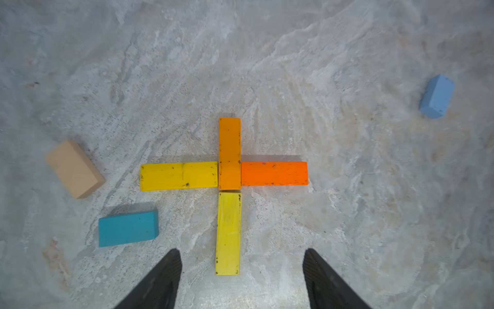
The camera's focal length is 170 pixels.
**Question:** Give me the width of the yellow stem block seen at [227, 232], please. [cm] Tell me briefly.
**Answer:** Around 2.8 cm, I'd say.

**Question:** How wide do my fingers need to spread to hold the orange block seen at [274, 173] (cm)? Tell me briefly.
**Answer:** Close to 2.8 cm.

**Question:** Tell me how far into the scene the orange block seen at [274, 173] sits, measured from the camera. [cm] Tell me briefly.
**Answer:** Somewhere near 22.1 cm.

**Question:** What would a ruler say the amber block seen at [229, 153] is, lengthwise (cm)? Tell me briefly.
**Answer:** 8.5 cm or so.

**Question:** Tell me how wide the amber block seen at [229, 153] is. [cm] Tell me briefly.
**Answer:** About 2.7 cm, judging by the image.

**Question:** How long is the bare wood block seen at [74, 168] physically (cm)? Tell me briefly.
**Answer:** It's about 6.2 cm long.

